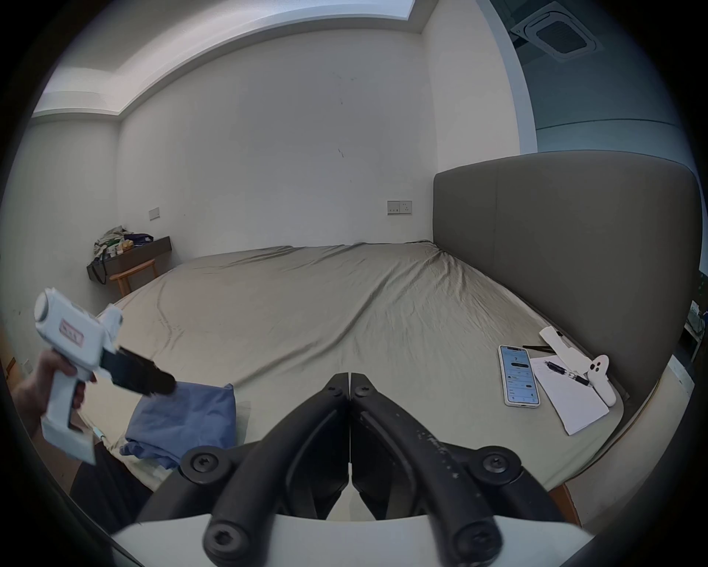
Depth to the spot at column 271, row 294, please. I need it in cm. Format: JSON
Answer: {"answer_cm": 74.3}
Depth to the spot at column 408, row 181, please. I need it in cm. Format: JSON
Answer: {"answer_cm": 131.7}
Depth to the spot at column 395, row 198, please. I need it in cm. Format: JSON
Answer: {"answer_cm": 136.4}
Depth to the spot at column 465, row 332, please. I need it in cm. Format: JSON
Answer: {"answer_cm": 47.3}
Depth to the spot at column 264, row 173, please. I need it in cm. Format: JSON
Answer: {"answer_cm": 127.8}
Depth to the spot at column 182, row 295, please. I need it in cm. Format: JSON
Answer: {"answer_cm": 76.0}
